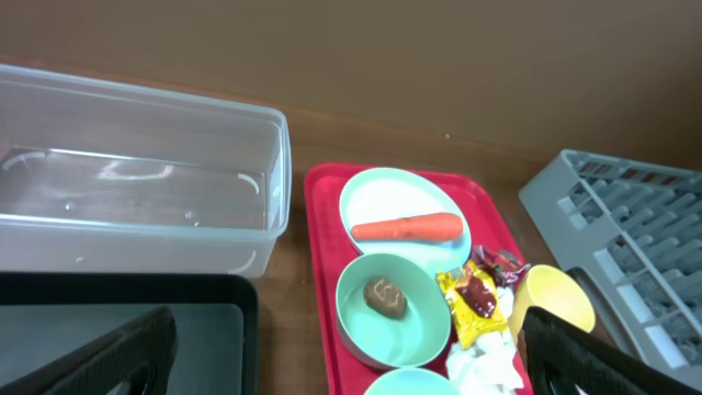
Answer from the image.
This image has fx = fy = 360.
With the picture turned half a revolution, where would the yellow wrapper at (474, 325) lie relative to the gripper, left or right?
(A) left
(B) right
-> A
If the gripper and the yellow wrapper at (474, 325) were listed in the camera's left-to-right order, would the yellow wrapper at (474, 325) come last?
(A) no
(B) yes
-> B
